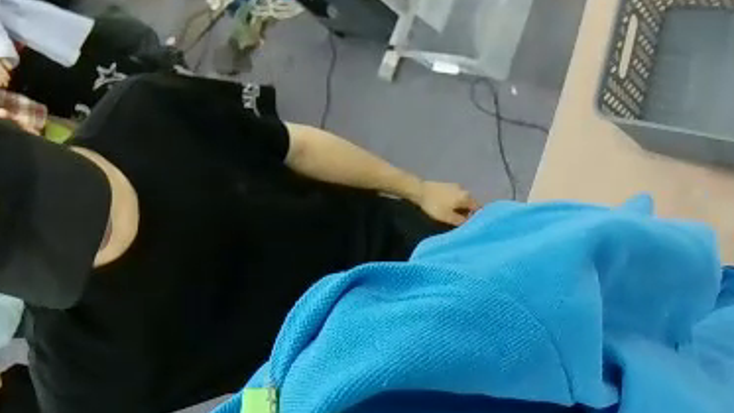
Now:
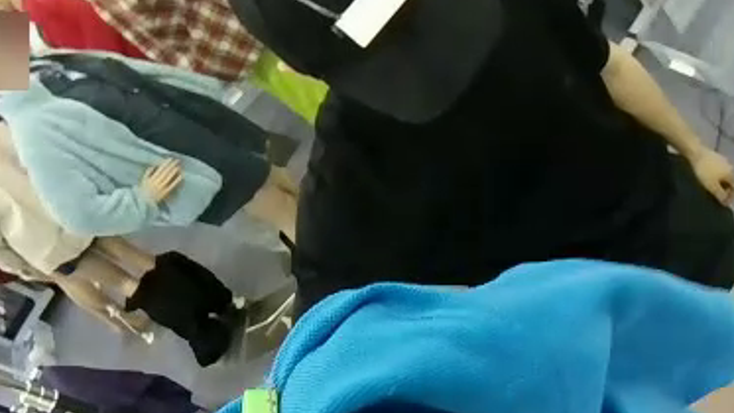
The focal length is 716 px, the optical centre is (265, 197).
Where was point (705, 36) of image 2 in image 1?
[465, 28]
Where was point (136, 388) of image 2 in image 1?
out of view
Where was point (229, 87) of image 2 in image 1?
hidden
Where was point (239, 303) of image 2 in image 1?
hidden
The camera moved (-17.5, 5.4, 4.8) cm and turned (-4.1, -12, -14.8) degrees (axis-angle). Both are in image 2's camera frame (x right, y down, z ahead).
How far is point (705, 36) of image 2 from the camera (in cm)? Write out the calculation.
Match in image 1: (465, 28)
Lens distortion: too large to triangulate
Depth by eye ≈ 193.4 cm
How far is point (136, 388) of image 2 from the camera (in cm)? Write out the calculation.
Match in image 1: out of view, so can't triangulate
Depth by eye ≈ 286.6 cm
